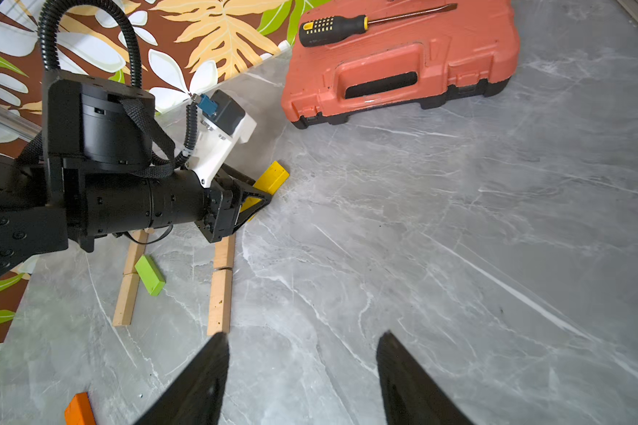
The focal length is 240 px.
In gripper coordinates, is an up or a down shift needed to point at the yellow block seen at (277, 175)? Move the gripper down.
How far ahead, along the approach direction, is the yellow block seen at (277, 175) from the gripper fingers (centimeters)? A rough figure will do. Approx. 27 centimeters.
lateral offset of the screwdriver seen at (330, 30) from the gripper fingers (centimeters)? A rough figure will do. For the screwdriver seen at (330, 30): 4 centimeters right.
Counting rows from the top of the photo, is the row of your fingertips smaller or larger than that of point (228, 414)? The row number is smaller for the fingertips.
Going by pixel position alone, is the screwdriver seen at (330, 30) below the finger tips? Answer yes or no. No.
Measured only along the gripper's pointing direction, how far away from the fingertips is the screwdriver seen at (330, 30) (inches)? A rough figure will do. It's 13 inches.
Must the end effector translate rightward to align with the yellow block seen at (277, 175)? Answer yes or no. no
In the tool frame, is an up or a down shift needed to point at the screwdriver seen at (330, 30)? Move up.
